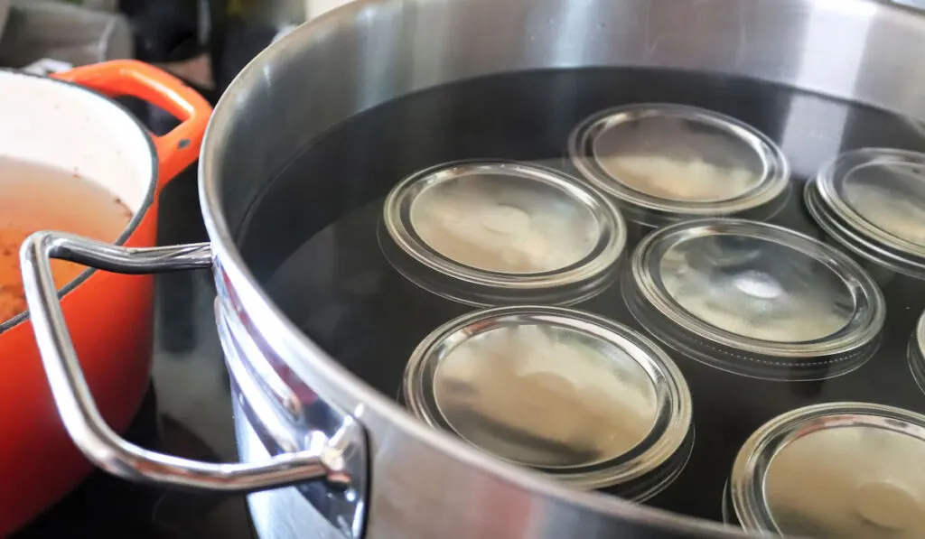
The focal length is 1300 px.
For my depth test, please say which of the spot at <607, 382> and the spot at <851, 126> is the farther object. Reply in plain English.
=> The spot at <851, 126>.
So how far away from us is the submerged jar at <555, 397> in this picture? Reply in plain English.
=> 0.414 meters, roughly.
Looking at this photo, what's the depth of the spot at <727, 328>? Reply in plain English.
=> The spot at <727, 328> sits about 0.441 meters away.
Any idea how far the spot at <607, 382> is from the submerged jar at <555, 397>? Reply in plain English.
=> Estimated: 0.019 meters.
